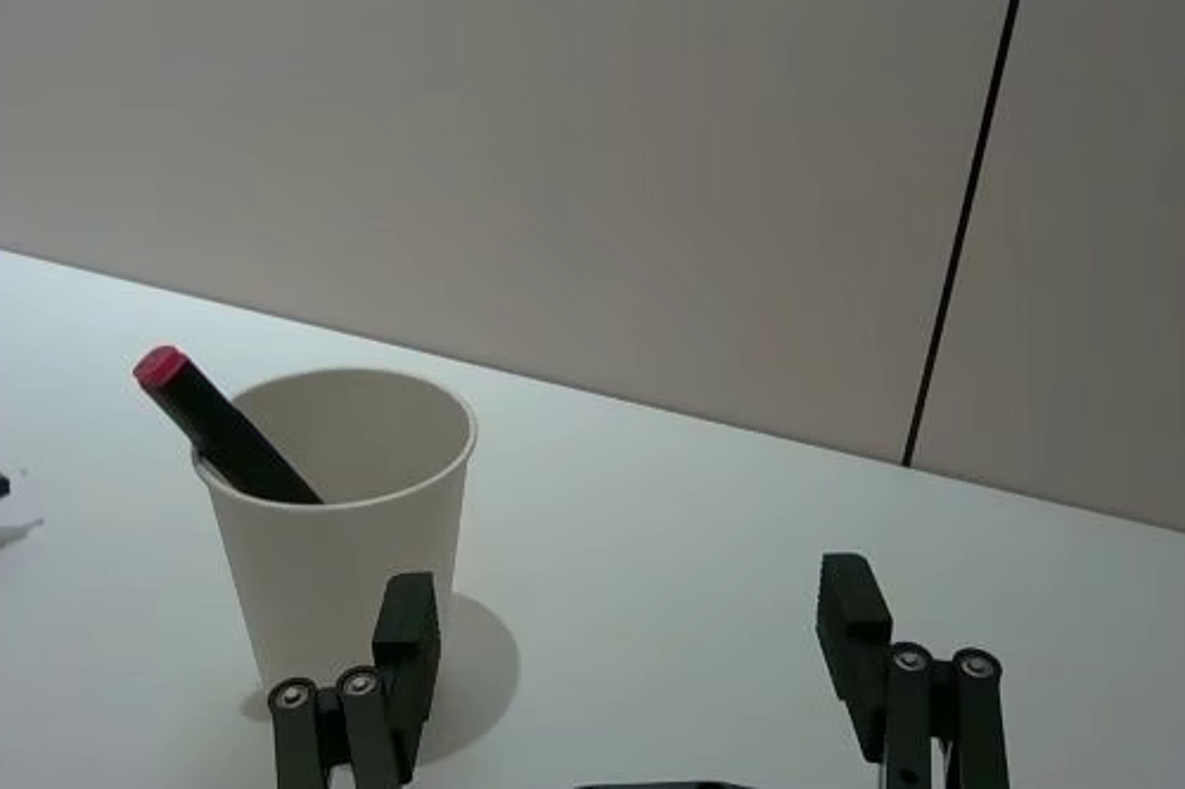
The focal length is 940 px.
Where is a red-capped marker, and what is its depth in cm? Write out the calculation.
Location: (223, 420)
Edge pixels: (201, 459), (246, 416)
Size in pixels = √((246 - 201)² + (459 - 416)²) = 62 px
True size ≈ 1.8 cm
Distance from the camera = focal length × true size / size in pixels = 940 × 1.8 / 62 = 27.3 cm
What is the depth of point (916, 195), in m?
0.462
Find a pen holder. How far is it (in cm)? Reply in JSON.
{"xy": [344, 534], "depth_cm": 27.5}
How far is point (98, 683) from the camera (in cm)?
35.0
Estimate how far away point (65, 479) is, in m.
0.458
